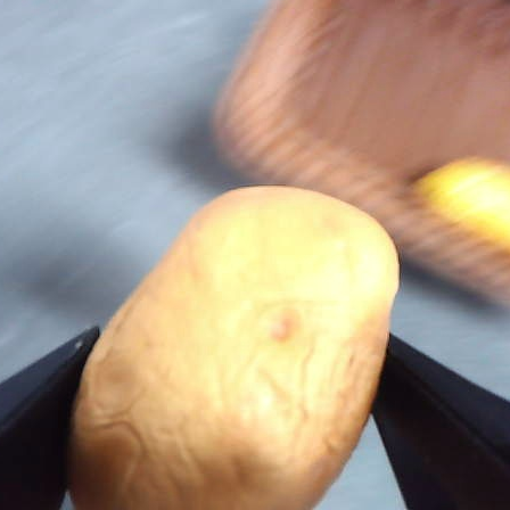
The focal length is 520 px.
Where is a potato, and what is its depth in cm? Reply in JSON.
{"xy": [239, 352], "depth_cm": 8.8}
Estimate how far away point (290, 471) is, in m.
0.084
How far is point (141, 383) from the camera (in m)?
0.090
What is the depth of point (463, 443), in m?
0.085
